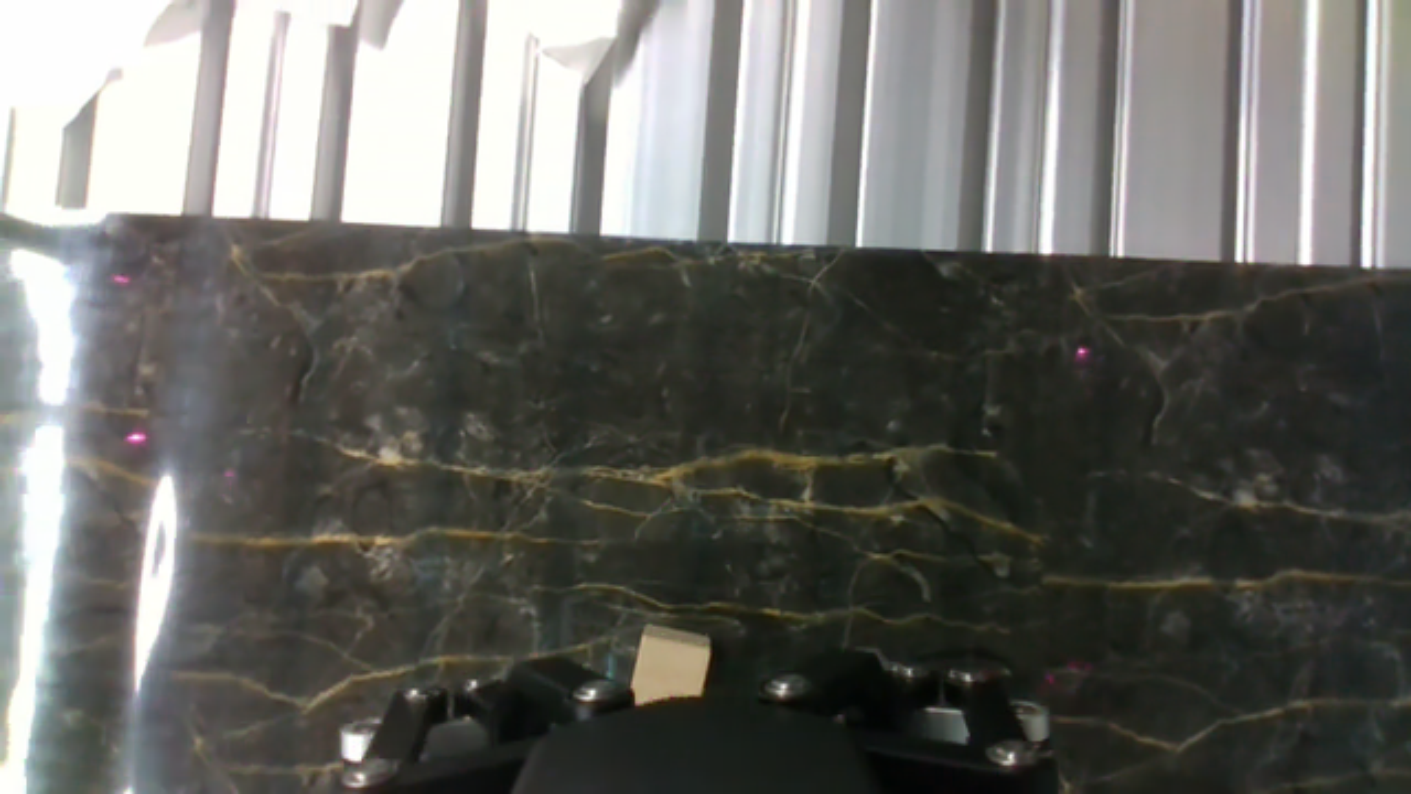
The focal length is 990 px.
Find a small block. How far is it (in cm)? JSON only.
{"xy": [669, 660], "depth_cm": 28.1}
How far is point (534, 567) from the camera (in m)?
0.30
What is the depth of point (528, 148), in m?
0.31
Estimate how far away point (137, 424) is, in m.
0.31
